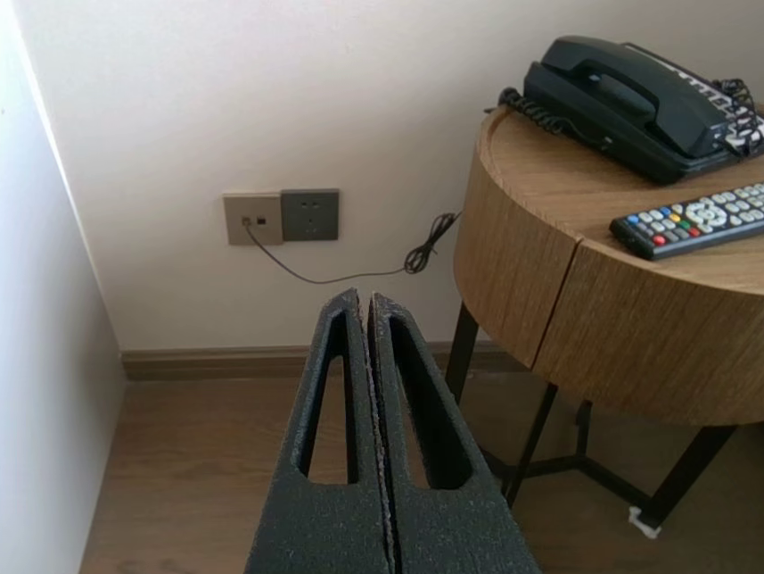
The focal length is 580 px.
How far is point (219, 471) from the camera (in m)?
1.06
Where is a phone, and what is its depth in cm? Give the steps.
Position in the image: (678, 123)
Opposite edges: (626, 165), (662, 58)
Size in pixels = √((662 − 626)² + (165 − 58)²) = 113 px
Real size ≈ 9.8 cm
Depth = focal length × real size ÷ size in pixels = 580 × 9.8 ÷ 113 = 50.3 cm
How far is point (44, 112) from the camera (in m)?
0.78
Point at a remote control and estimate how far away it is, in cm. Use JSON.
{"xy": [714, 220], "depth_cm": 46.0}
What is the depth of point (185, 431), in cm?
112.0
